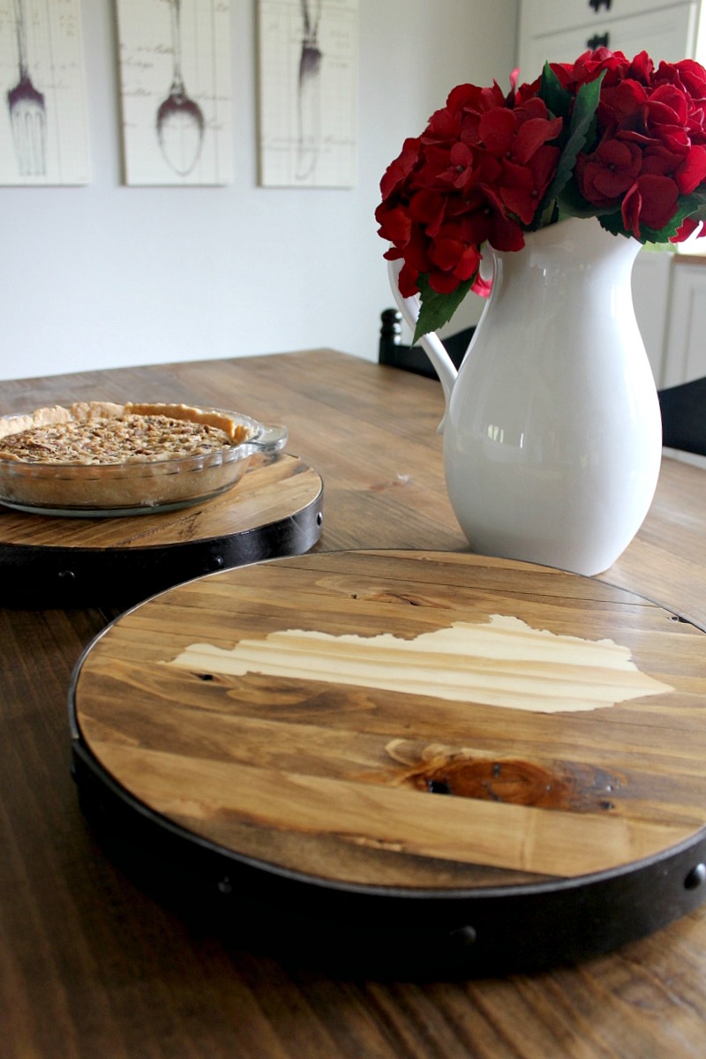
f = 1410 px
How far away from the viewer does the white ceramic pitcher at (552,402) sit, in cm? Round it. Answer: Around 106 cm.
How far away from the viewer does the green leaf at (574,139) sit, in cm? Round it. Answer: Around 97 cm.
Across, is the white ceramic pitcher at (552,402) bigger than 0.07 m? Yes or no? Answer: Yes.
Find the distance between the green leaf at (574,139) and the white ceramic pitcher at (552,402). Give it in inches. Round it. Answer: Around 8 in.
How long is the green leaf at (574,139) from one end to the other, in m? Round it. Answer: Around 0.12 m.
